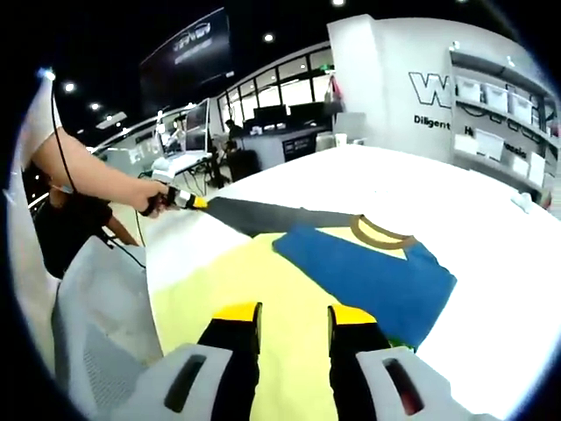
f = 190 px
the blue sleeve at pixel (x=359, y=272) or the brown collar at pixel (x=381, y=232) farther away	the brown collar
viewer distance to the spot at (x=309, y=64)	114.1 in
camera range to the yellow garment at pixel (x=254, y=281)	11.0 in
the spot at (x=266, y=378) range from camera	5.8 in
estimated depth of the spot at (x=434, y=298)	7.2 in
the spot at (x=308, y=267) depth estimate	11.3 in
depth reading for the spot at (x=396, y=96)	71.2 in
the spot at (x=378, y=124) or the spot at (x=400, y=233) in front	the spot at (x=400, y=233)
